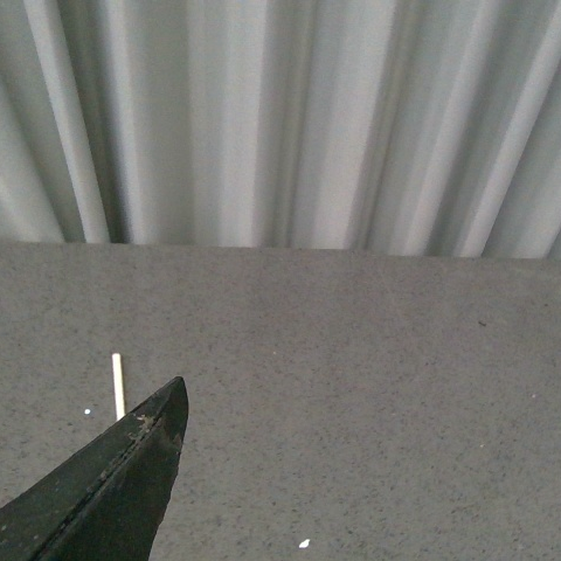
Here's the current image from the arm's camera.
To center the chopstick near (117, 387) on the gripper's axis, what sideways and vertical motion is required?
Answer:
20.3 cm left, 22.2 cm down.
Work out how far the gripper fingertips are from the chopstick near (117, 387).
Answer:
~38.7 cm.
